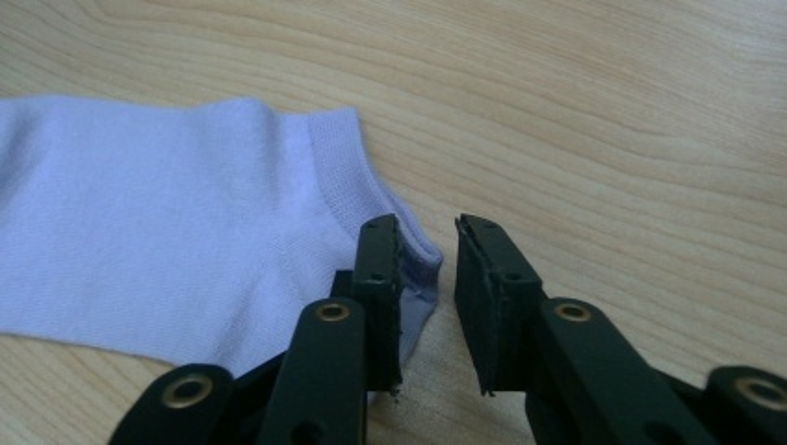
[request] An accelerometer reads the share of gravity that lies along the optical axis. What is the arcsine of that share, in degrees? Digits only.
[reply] 63
